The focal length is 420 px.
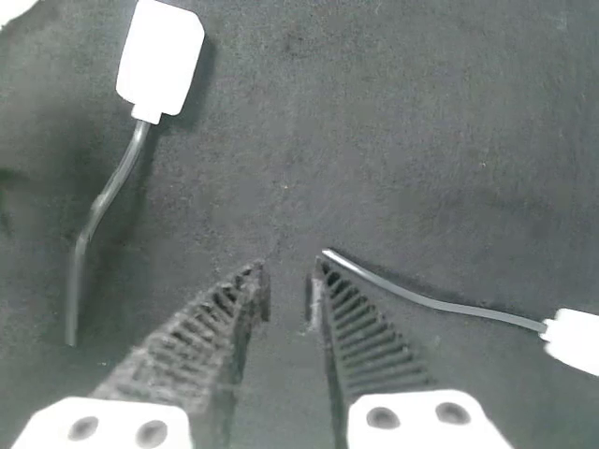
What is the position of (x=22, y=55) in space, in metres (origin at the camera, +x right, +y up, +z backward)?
(-0.139, 0.083, -0.217)

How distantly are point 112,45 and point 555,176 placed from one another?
9.55 inches

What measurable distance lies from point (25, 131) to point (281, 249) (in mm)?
144

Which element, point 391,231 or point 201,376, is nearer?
point 201,376

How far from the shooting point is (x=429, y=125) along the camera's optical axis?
226 mm

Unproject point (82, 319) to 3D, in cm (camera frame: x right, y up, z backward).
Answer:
(-10.9, -5.2, -22.1)

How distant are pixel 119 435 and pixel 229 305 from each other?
4.1cm

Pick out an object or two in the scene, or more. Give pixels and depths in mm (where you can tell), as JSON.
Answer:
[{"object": "thin black cable", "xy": [421, 297]}, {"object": "white box", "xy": [576, 341], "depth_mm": 230}]

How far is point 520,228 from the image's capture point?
230 millimetres

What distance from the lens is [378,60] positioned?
0.224 m

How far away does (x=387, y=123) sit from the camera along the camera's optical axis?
225mm

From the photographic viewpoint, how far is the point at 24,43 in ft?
0.713

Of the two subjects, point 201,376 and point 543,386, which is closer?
point 201,376

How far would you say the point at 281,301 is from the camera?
225 millimetres

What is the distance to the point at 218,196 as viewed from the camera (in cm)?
22.3

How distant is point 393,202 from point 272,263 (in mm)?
72

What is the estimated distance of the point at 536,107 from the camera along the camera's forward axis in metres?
0.228
